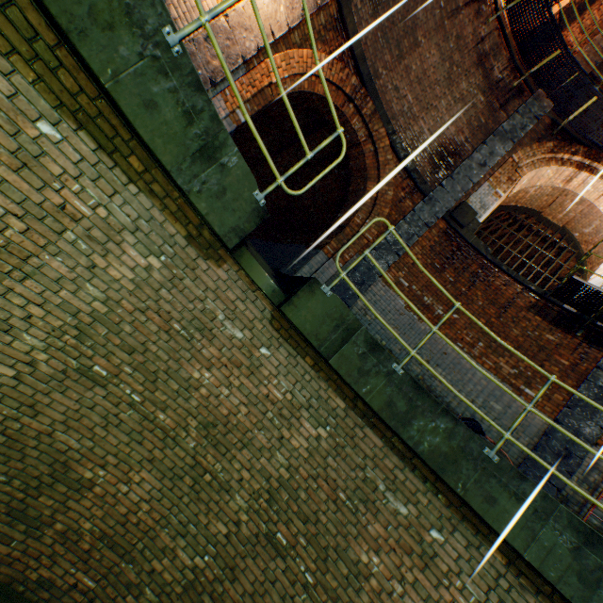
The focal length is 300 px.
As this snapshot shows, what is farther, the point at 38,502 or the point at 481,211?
the point at 481,211

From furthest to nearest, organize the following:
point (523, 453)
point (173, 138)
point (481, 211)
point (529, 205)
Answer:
point (529, 205), point (481, 211), point (523, 453), point (173, 138)

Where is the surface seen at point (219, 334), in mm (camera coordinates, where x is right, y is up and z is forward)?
(-1065, -420, 3895)

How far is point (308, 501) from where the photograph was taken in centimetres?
398

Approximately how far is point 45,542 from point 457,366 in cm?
789

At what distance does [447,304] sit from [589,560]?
18.3 ft

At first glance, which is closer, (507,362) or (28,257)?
(28,257)

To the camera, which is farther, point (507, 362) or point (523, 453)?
point (507, 362)

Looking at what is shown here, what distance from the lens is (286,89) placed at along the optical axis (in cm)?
640

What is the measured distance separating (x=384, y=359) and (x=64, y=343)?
375 centimetres

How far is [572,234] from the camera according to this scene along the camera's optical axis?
1097 centimetres

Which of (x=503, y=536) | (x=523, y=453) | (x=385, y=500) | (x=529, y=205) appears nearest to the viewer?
(x=503, y=536)

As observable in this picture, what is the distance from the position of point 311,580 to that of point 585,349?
7523 millimetres

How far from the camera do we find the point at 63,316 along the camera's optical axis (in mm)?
3055

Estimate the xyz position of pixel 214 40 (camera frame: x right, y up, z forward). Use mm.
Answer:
(-698, 2086, 2414)

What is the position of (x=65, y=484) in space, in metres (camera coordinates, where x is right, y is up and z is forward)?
(-2.75, -2.13, 3.51)

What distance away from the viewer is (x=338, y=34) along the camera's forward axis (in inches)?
257

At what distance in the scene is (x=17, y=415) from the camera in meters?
3.15

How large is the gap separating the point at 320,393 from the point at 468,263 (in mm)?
6210

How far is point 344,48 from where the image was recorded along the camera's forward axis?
6707 millimetres

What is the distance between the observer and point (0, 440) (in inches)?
124

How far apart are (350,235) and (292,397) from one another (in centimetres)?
493

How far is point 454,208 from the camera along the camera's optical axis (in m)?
8.30
